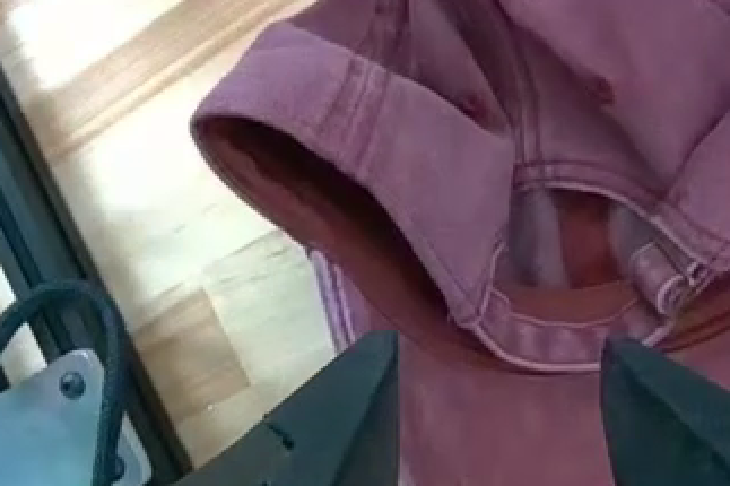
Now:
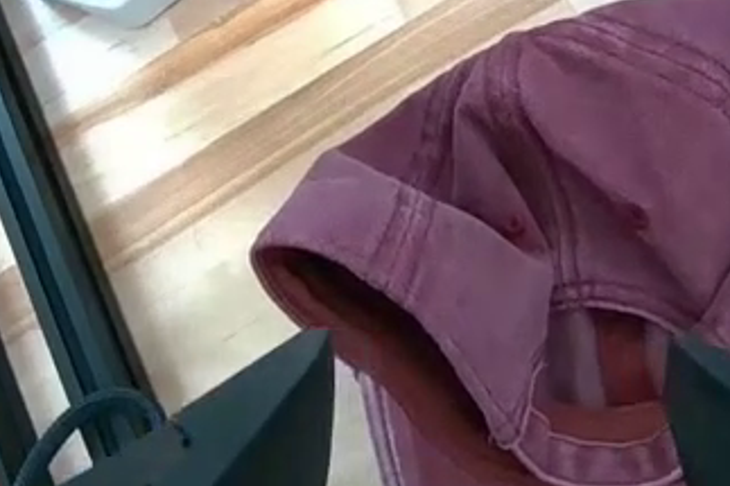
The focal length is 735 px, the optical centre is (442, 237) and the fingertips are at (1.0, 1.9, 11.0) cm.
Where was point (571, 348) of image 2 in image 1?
[533, 228]
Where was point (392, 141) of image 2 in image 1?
[344, 11]
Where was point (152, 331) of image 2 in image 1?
[100, 223]
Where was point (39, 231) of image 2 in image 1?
out of view
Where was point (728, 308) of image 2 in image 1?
[694, 185]
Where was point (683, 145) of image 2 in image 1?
[651, 12]
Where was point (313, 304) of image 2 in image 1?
[259, 178]
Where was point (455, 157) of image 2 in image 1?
[412, 28]
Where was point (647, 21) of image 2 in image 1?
out of view
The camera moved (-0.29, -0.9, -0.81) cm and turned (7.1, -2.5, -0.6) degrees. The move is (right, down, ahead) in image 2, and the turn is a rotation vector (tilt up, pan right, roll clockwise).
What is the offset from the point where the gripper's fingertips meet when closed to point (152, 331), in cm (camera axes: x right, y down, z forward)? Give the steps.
Same point in image 1: (100, 223)
Lens distortion: small
With the camera's turn undone = (100, 223) rotated by (-7.1, 2.5, 0.6) degrees = (136, 310)
Disparity in y = 310 - 331 = -21 px
Pixels from centre = 310 - 237 = 73 px
Depth = (focal length * move down - pixels from centre * move ahead) / disparity = (735 * (-0.9) - 73 * (-0.81)) / (-21) = (-661.5 - (-59.13)) / (-21) = -602.37 / (-21) = 28.7 cm
Right of the camera = (x - centre x) * depth / focal length = (152 - 442) * 28.7 / 735 = -11.3 cm
Down from the camera = (y - centre y) * depth / focal length = (331 - 237) * 28.7 / 735 = 3.7 cm
From the fingertips = (right, down, depth) - fingertips = (-11.3, 3.7, 28.7) - (1.0, 1.9, 11.0) = (-12.3, 1.8, 17.7) cm
Between the fingers? no
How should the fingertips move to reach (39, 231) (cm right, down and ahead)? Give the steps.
Same point in image 1: out of view, so can't triangulate
Estimated depth ~ 27.6 cm
Right of the camera ~ -15.3 cm
Down from the camera ~ -0.2 cm
From the fingertips = (right, down, depth) - fingertips = (-15.3, -0.2, 27.6) - (1.0, 1.9, 11.0) = (-16.3, -2.1, 16.6) cm
Between the fingers? no
